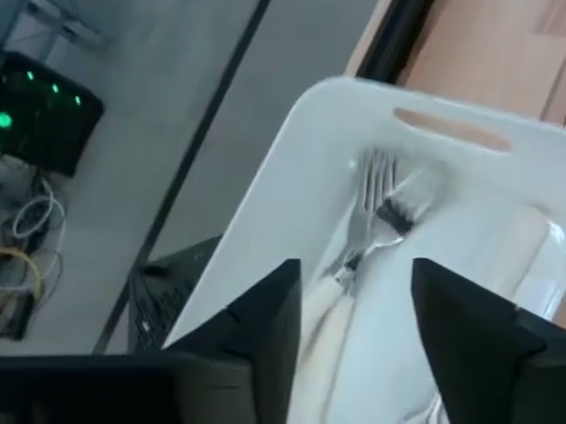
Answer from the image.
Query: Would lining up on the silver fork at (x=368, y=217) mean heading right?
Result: Yep
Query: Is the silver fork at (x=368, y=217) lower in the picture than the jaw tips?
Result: Nope
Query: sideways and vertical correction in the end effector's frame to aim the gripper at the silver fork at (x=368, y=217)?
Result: 18 mm right; 32 mm down
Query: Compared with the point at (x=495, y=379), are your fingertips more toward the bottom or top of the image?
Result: Top
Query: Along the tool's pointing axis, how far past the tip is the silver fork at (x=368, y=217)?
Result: Around 127 mm
